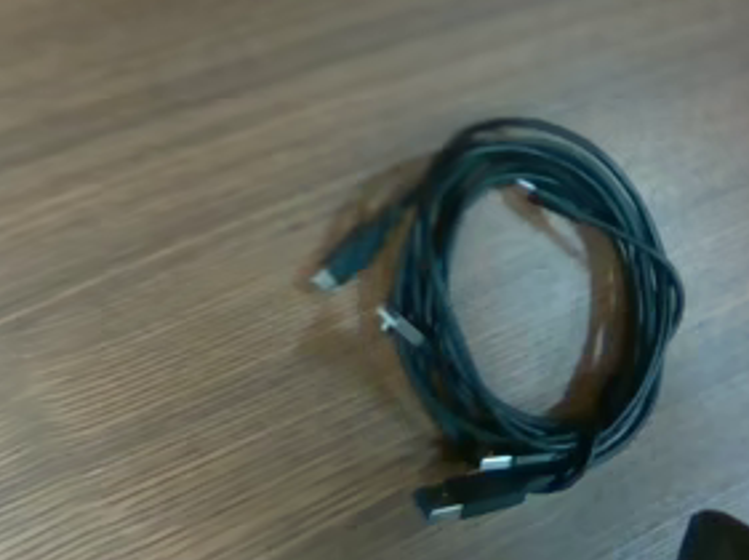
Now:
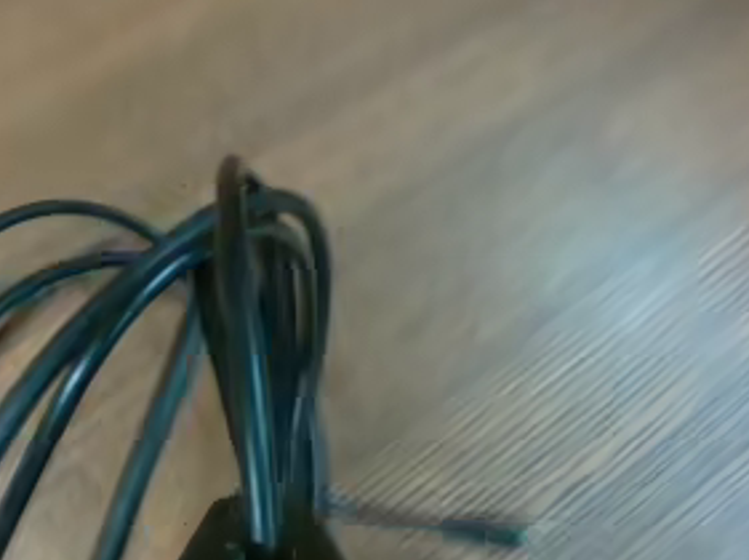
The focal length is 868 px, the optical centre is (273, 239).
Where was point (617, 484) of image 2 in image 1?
[736, 332]
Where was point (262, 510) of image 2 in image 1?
on the gripper
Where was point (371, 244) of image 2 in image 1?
[600, 100]
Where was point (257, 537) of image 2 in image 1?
on the gripper
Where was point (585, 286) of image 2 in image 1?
[745, 181]
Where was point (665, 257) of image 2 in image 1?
out of view
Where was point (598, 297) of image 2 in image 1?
out of view
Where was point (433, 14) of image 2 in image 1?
out of view
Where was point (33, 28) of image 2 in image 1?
out of view
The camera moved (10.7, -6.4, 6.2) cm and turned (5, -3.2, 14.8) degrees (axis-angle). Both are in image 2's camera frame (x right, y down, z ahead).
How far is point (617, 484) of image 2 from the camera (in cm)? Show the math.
Same point in image 1: (736, 332)
Lens distortion: small
Without the rotation = (736, 332) rotated by (-5, 3.2, -14.8) degrees = (822, 280)
Shift in x = 822 - 617 = 205 px
Pixels from centre = 822 - 273 = 549 px
Depth = (focal length * move right - pixels from centre * move ahead) / shift = (868 * 10.7 - 549 * 6.2) / 205 = (9287.6 - 3403.8) / 205 = 5883.8 / 205 = 28.7 cm
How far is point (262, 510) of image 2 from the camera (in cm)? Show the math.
Same point in image 1: it moves with the camera, so can't triangulate
Depth: about 9.0 cm
